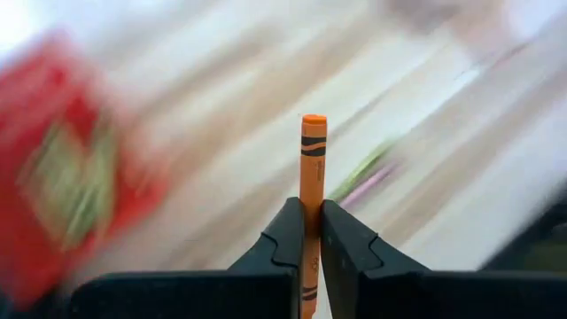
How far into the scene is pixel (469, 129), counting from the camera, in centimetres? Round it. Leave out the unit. 28
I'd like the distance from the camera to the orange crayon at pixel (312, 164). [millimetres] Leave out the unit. 95
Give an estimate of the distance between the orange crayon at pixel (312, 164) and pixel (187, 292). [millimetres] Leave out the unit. 66
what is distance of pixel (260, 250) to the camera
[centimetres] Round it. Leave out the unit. 7
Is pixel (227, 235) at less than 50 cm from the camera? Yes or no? Yes.
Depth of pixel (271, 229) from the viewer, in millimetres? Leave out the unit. 78
